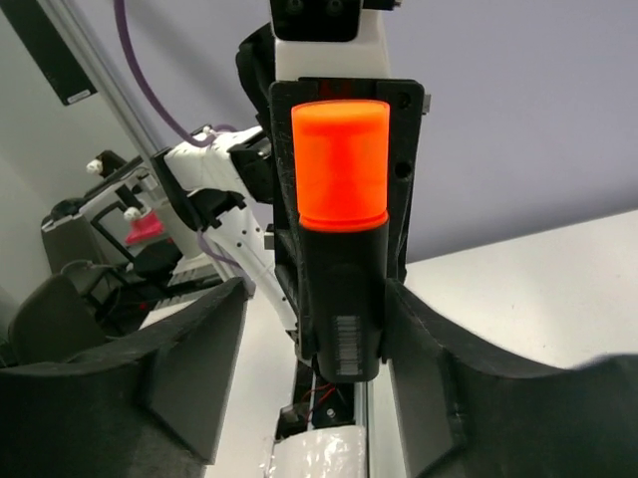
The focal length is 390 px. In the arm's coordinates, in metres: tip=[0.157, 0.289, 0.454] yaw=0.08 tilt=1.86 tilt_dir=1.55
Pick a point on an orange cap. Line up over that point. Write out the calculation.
Orange cap: pixel (342, 134)
Going straight down, the gripper lands at: (312, 286)
Gap right in the picture ≈ 0.029 m
Gap up in the picture ≈ -0.020 m (as if seen from straight overhead; perspective puts the point's pixel above the landing spot)
Picture right, in the arm's axes = (cos(yaw), sin(yaw)) = (cos(0.08), sin(0.08)) = (0.997, 0.080)
Picture up, in the arm's axes = (-sin(yaw), cos(yaw)) = (-0.080, 0.997)
Move = gap right * picture right + gap up * picture up = 0.029 * (0.997, 0.080) + (-0.020) * (-0.080, 0.997) = (0.031, -0.018) m
Goal = tip + move = (0.157, 0.289) + (0.031, -0.018) = (0.188, 0.271) m
Length of the move = sqrt(0.031^2 + (-0.018)^2) = 0.036 m
Lined up before the move (within 0.02 m)? 0.036 >= 0.02, so no
